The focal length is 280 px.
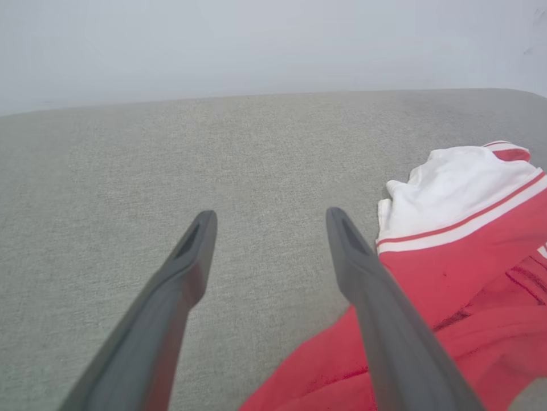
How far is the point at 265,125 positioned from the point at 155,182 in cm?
15.6

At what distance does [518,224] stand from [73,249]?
1.221ft

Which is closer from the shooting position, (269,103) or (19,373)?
(19,373)

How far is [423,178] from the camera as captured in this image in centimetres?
26.9

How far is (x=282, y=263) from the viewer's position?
0.23 m

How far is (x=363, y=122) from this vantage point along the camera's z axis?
379 mm

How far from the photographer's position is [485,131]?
382 millimetres

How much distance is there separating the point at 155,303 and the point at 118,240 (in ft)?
0.65

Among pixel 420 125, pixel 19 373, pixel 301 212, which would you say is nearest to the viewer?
pixel 19 373

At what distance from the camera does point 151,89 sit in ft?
1.80

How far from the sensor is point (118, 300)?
21.0 cm

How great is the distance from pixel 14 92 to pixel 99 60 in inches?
6.86

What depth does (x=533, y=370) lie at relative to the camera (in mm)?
169

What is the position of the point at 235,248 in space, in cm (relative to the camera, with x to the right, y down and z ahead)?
(-3.3, 3.6, 24.0)

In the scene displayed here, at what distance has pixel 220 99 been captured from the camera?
0.41 meters

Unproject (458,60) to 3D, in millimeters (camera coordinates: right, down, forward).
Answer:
(437, -342, 621)

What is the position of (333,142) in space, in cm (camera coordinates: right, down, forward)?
(7.3, -7.8, 34.1)

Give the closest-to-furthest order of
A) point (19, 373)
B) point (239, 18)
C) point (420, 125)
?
point (19, 373)
point (420, 125)
point (239, 18)

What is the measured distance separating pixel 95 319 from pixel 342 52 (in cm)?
59.6

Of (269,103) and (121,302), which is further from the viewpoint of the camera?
(269,103)

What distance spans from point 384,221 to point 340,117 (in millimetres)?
188

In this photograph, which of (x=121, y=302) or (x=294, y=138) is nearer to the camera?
(x=121, y=302)

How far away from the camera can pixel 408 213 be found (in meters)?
0.24
